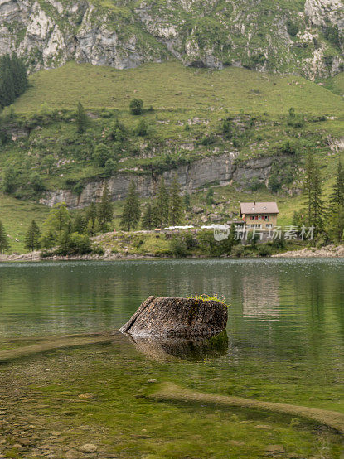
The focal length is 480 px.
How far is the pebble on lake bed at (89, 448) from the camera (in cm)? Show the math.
Edge pixels: (78, 448), (97, 448)
Physical size: about 35.4 cm
Size in pixels = 97 - 78 = 19 px
Distance from the camera = focal length * physical size / size in pixels = 480 * 35.4 / 19 = 894.3 cm
